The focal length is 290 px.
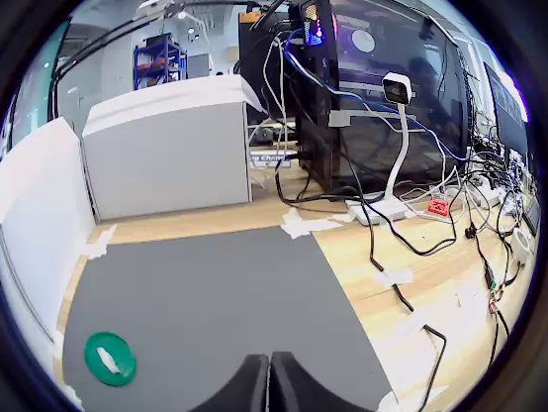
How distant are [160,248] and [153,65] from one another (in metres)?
4.293

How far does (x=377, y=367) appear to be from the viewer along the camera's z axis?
0.203 meters

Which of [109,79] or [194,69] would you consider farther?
[194,69]

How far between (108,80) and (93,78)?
37.8 centimetres

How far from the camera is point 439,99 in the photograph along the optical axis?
1.558ft

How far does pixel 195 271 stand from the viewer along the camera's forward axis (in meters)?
0.361

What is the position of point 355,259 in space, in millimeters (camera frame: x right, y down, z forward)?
(113, 74, 367)

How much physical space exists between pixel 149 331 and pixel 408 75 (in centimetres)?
62.0

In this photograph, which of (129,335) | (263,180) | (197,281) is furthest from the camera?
(263,180)

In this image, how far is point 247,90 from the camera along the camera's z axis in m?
0.478

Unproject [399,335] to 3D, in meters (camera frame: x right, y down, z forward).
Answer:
(0.138, 0.141, 0.237)

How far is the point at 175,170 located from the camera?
0.481 meters

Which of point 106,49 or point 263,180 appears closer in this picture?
point 263,180

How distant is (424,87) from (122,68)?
4458 mm

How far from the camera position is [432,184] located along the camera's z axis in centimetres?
55.9

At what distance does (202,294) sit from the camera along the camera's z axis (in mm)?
321

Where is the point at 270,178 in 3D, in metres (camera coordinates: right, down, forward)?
(-0.008, -0.061, 0.635)

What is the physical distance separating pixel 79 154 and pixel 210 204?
0.309 m

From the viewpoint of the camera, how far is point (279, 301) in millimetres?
309

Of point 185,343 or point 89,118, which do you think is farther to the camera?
point 89,118

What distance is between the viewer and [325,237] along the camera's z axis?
0.422 m

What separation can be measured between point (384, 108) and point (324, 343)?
0.419 meters

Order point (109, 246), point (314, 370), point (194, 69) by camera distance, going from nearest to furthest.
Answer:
point (314, 370) < point (109, 246) < point (194, 69)
